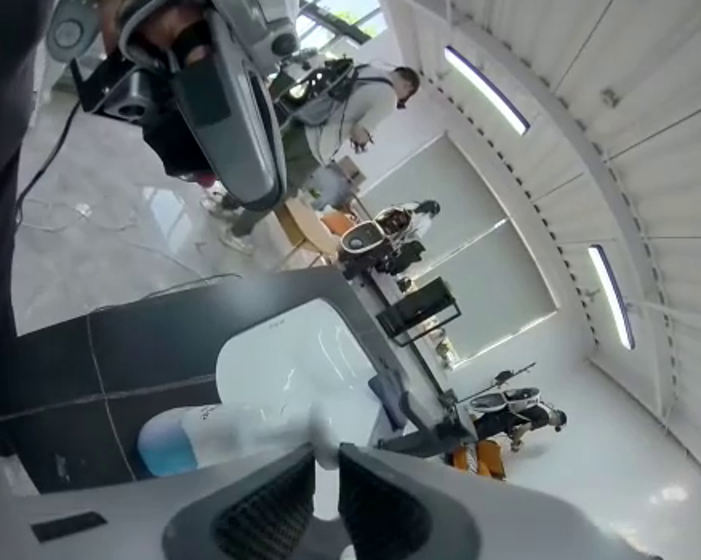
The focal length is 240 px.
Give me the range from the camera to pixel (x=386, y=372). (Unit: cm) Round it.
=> approximately 61 cm
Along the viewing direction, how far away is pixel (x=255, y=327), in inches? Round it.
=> approximately 14 in
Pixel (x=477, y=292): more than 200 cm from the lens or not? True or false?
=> true
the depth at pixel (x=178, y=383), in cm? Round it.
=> approximately 19 cm
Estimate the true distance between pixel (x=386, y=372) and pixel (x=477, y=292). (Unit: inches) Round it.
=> approximately 142 in
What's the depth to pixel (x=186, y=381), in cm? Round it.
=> approximately 20 cm
